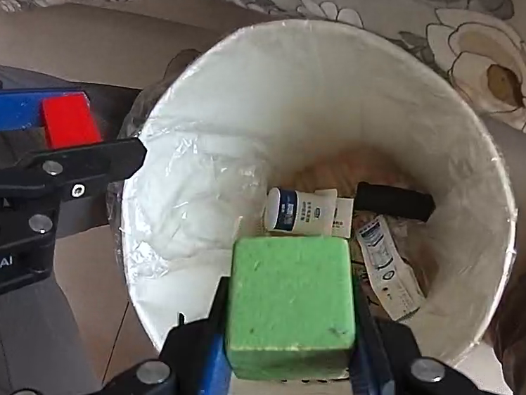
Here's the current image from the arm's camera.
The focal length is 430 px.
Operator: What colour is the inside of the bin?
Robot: White
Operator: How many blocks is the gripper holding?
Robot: Just one
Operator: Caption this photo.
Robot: A gripper holds a green block over a lined bin with some trash inside.
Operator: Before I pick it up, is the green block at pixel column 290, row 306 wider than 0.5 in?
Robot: Yes.
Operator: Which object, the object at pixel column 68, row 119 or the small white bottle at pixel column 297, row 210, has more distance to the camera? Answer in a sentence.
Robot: The small white bottle sits farther back.
